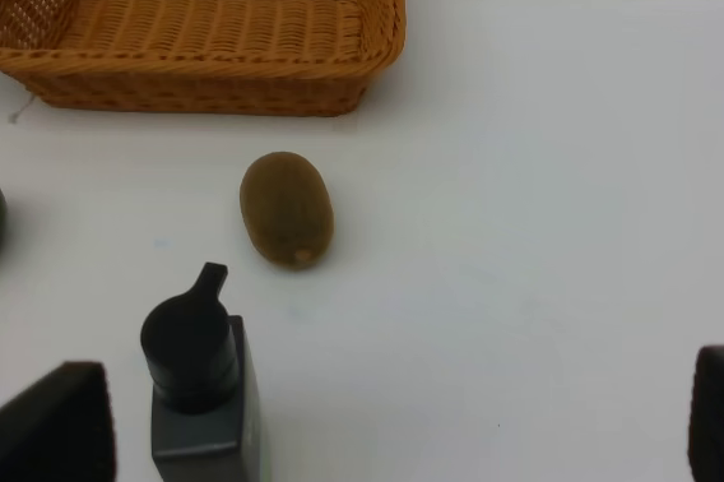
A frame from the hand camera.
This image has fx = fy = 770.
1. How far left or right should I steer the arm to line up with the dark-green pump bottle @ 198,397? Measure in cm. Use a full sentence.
Measured left/right from the fingertips, the dark-green pump bottle @ 198,397 sits 6.7 centimeters to the left.
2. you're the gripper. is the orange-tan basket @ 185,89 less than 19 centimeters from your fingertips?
no
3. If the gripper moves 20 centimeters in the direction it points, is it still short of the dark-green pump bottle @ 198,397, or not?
no
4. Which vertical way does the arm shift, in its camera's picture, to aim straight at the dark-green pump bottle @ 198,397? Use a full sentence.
In the camera picture, the jaws need to travel toward the dark-green pump bottle @ 198,397 by going down.
